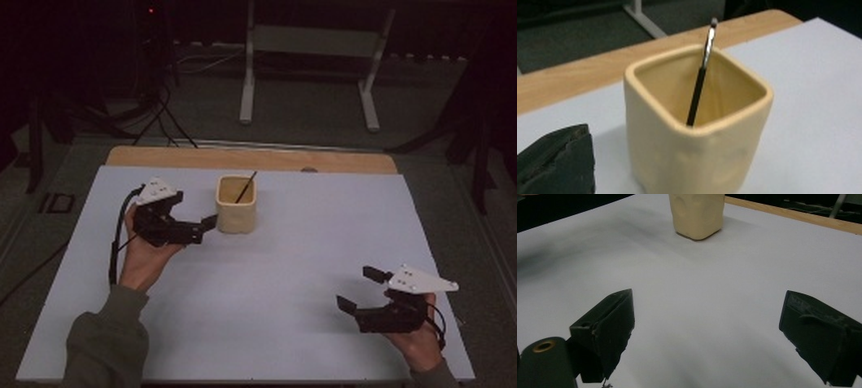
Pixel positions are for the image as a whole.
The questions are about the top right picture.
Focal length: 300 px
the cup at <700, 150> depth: 18 cm
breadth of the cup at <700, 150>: 12 cm
